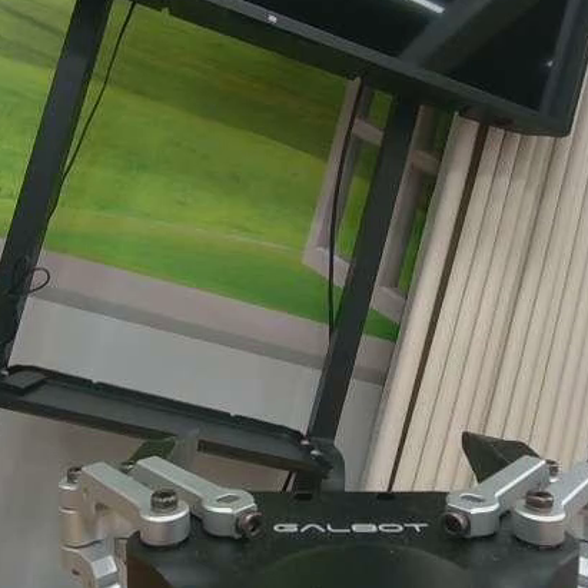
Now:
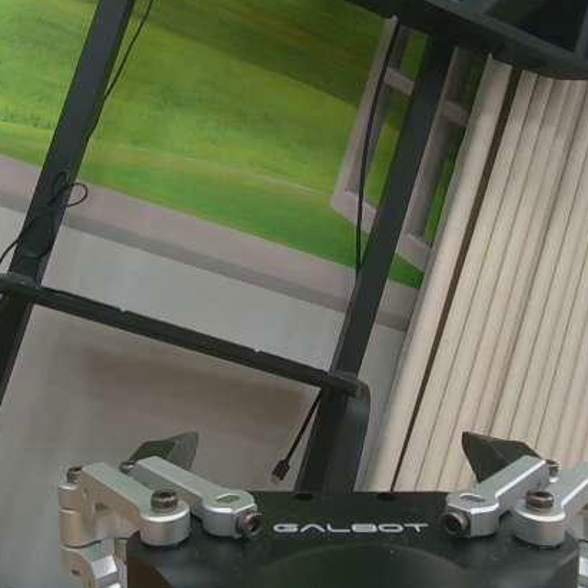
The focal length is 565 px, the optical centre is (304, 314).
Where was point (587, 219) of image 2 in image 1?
[559, 272]
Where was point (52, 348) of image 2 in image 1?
[24, 422]
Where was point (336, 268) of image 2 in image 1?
[310, 325]
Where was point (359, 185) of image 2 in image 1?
[330, 240]
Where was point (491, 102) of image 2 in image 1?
[460, 155]
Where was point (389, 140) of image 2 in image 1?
[360, 194]
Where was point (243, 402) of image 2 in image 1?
[221, 466]
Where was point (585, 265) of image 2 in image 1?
[559, 318]
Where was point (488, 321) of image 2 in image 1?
[463, 380]
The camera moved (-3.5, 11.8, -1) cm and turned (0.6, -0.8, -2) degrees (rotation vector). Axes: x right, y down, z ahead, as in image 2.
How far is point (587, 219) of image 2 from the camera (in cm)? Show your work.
In image 1: (559, 272)
Lens distortion: small
Without the rotation = (559, 272) rotated by (-0.6, 0.8, 2) degrees = (570, 287)
Parallax in y = 287 - 219 = 68 px
Pixels from centre = 287 - 314 = -27 px
Depth = (focal length × move down - pixels from centre × move ahead) / parallax = (565 × 11.8 - (-27) × (-1)) / 68 = (6667 - 27) / 68 = 6640 / 68 = 97.6 cm
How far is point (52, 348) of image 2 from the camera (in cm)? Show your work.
In image 1: (24, 422)
Lens distortion: small
Without the rotation = (24, 422) rotated by (-0.6, 0.8, 2) degrees = (30, 418)
Parallax in y = 418 - 348 = 70 px
Pixels from centre = 418 - 314 = 104 px
Depth = (focal length × move down - pixels from centre × move ahead) / parallax = (565 × 11.8 - 104 × (-1)) / 70 = (6667 - (-104)) / 70 = 6771 / 70 = 96.7 cm
